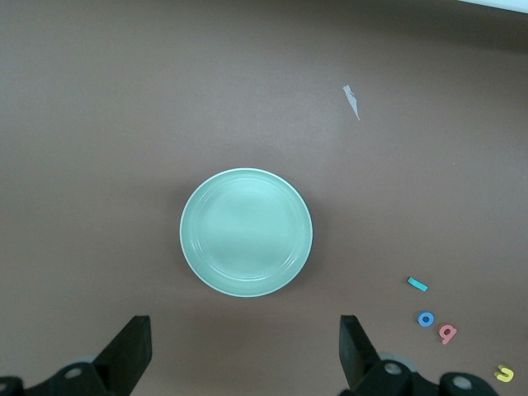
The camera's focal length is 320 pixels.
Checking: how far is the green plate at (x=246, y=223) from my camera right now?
49.7 cm from the camera.
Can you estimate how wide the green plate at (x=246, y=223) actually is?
About 19.8 cm across.
